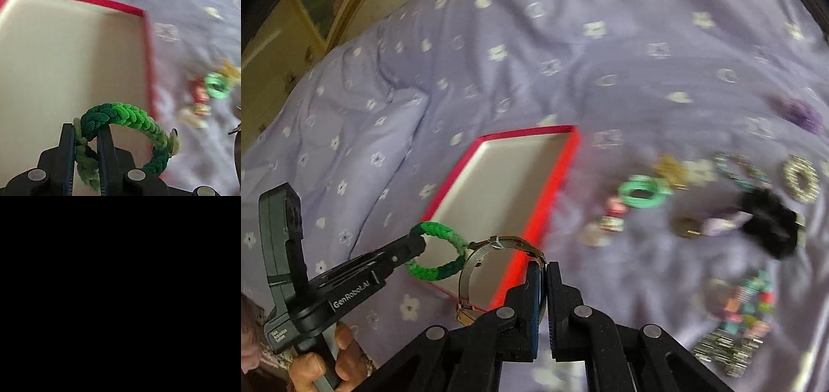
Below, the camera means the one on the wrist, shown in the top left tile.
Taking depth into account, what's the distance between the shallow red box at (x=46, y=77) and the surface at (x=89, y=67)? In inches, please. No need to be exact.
Roughly 2 inches.
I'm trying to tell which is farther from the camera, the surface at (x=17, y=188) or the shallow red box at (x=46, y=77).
It would be the shallow red box at (x=46, y=77).
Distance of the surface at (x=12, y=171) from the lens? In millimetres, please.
It's roughly 184 millimetres from the lens.
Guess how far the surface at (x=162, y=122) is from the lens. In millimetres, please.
I'd estimate 258 millimetres.
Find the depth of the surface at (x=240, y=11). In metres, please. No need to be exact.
Looks like 0.47 metres.
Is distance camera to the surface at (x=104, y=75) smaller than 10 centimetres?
no
